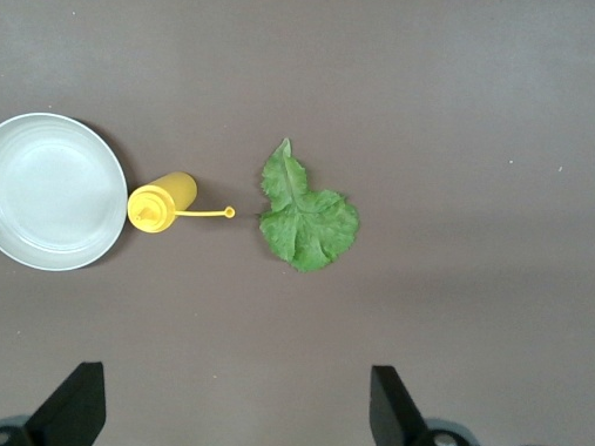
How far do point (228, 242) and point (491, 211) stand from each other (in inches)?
13.53

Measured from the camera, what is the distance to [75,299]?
1.971 ft

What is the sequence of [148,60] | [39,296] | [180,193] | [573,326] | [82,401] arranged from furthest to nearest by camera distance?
[573,326] → [39,296] → [148,60] → [180,193] → [82,401]

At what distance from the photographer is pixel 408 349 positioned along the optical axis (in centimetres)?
64.0

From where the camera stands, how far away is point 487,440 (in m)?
0.679

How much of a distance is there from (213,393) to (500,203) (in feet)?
1.534

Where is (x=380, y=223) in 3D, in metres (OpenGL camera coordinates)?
(0.107, 0.000, -0.598)

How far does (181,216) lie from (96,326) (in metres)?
0.198

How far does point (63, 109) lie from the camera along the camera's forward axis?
1.784 ft

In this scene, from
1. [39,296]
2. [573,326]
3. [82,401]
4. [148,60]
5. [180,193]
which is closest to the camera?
[82,401]

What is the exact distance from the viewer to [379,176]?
58.4cm

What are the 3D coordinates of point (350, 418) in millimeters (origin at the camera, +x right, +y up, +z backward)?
(75, -280, -661)

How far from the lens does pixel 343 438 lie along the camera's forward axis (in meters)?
0.667

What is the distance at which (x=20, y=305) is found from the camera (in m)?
0.599

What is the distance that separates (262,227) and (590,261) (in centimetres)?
43.9

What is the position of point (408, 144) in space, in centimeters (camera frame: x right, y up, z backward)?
(13.9, 9.8, -57.6)

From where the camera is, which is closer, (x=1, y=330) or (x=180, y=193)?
(x=180, y=193)

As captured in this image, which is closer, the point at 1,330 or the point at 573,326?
the point at 1,330

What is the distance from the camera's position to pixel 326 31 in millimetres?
540

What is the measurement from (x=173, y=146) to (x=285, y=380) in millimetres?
357

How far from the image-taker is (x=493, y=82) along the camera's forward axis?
564mm

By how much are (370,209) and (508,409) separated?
0.359 metres
